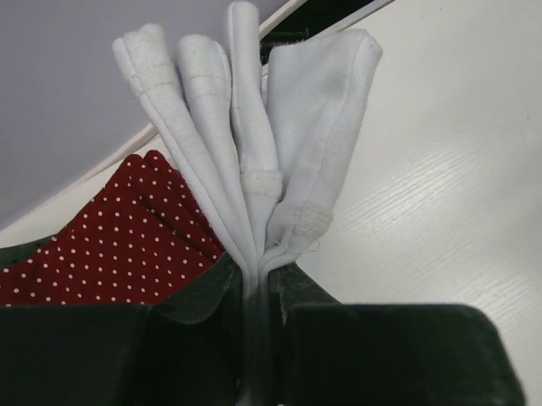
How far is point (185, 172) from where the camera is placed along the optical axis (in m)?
0.119

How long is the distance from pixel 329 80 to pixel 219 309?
98 millimetres

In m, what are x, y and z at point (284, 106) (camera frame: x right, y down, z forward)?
(0.005, -0.043, 0.140)

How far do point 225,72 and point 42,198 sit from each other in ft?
1.014

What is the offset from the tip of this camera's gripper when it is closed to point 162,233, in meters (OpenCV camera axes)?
(-0.089, 0.005, 0.134)

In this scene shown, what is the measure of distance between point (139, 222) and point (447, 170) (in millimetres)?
302

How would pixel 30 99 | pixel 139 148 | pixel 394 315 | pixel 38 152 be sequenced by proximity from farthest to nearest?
pixel 139 148
pixel 38 152
pixel 30 99
pixel 394 315

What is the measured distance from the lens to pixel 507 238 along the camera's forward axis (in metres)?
0.323

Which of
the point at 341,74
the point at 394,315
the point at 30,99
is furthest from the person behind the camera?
the point at 30,99

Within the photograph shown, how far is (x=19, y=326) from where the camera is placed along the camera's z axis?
1.30 inches

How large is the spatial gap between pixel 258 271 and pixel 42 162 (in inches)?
11.94

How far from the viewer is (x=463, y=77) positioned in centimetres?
35.5

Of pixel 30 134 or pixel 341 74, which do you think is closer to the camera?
pixel 341 74

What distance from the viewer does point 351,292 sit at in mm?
317

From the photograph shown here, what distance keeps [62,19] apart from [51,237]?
0.641 ft

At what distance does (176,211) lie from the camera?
28.4 cm

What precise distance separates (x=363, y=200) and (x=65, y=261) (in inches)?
10.99

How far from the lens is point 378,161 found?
13.36 inches

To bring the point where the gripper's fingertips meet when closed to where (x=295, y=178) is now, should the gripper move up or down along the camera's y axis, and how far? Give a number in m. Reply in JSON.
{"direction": "up", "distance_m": 0.028}

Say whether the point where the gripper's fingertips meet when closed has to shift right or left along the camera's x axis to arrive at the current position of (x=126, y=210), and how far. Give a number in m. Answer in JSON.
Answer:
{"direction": "left", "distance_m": 0.121}

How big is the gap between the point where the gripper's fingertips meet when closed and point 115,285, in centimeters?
18.9

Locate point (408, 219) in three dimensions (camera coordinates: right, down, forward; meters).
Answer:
(0.134, 0.012, 0.328)

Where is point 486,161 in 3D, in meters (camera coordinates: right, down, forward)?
(0.219, -0.047, 0.337)

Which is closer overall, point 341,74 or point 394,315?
point 394,315

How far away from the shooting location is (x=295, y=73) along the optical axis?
0.138m

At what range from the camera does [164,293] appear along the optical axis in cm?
27.6
